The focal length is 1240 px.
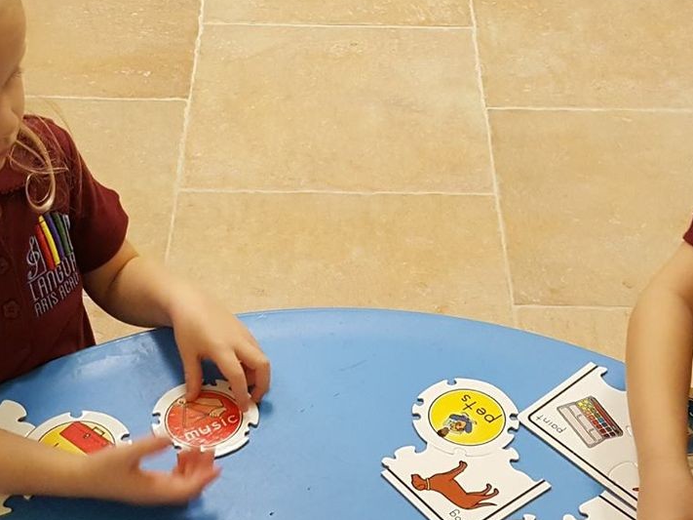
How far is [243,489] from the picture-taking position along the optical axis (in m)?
1.02

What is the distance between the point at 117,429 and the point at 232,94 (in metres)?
1.55

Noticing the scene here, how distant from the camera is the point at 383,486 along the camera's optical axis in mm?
1021

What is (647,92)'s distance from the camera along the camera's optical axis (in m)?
2.57

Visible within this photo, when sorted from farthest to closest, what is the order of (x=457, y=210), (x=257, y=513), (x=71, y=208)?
1. (x=457, y=210)
2. (x=71, y=208)
3. (x=257, y=513)

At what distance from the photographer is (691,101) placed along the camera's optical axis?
2.55 meters

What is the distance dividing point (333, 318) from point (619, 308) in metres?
1.05

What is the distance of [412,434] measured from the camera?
106 centimetres

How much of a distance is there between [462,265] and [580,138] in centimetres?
45

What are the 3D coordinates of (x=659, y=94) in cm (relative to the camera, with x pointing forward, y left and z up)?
(257, -65, 35)

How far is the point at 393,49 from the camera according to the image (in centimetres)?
267

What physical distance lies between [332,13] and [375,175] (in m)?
0.57

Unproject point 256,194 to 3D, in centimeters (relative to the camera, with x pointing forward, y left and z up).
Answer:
(232, 17, 12)

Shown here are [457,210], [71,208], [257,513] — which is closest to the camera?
[257,513]

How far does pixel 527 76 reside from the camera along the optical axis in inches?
103

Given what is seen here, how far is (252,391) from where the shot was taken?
1100mm

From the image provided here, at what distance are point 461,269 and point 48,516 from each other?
4.20 ft

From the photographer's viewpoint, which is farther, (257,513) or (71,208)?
(71,208)

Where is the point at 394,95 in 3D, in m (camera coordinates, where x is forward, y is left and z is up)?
(2.55, -0.10, 0.34)

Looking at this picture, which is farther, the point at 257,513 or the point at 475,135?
the point at 475,135

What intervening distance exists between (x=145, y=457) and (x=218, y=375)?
0.13 m

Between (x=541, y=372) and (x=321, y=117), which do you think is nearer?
(x=541, y=372)

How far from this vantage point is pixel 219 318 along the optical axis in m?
1.13
